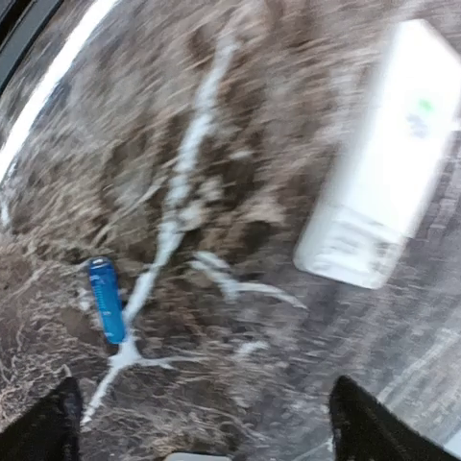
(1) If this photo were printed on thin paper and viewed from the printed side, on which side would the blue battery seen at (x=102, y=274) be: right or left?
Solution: left
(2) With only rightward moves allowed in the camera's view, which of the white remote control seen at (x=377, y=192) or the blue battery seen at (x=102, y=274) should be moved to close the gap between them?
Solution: the blue battery
